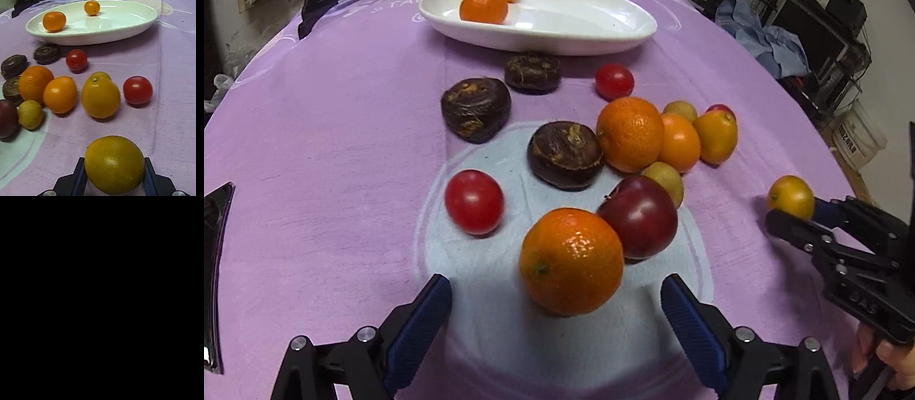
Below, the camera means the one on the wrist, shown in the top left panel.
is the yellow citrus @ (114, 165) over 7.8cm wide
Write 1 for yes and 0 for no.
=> 0
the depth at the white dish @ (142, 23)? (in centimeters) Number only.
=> 23.0
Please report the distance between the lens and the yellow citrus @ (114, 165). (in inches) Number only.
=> 3.7
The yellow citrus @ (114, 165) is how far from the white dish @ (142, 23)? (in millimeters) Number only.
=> 219
